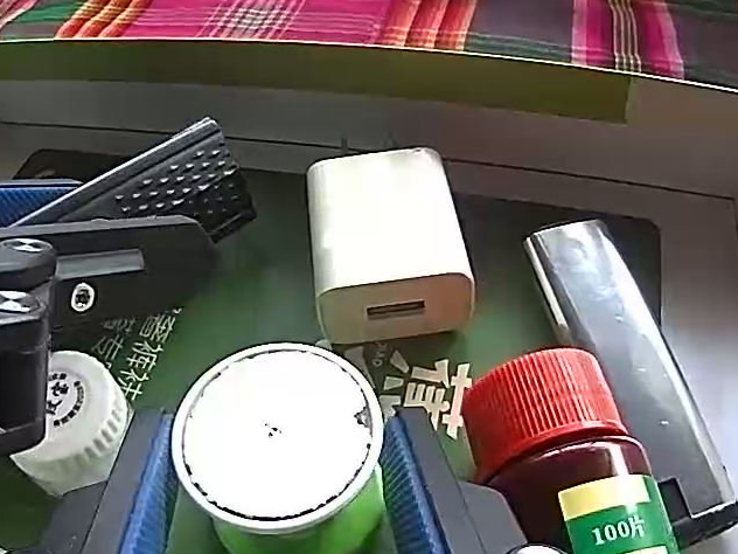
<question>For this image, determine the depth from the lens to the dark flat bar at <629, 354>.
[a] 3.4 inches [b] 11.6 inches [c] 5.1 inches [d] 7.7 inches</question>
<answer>[c] 5.1 inches</answer>
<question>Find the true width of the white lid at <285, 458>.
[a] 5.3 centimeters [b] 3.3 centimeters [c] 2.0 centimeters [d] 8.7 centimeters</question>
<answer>[b] 3.3 centimeters</answer>
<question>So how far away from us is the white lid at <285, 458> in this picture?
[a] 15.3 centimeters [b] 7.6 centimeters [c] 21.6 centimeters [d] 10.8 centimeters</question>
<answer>[d] 10.8 centimeters</answer>
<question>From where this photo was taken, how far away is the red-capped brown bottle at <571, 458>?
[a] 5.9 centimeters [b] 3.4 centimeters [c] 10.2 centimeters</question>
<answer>[c] 10.2 centimeters</answer>
